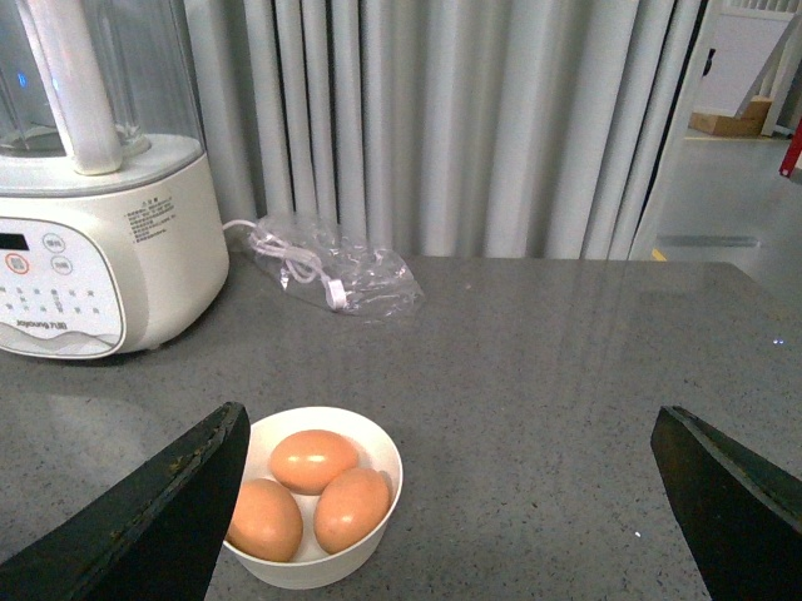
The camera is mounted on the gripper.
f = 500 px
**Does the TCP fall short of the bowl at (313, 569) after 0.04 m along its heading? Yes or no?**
Yes

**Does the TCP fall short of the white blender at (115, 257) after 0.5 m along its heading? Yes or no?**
No

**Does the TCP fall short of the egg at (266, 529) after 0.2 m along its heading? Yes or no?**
No

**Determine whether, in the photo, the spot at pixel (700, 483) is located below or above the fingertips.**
Below

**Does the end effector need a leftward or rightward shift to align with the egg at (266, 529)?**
Left

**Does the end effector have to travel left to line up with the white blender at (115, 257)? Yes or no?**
Yes

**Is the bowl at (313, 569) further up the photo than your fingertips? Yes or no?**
No

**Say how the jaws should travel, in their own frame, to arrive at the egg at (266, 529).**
Left 85 mm, down 179 mm and forward 103 mm

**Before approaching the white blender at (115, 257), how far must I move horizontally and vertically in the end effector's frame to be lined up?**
Left 242 mm and down 98 mm

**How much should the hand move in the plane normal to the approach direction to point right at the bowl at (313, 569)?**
Left 56 mm and down 187 mm

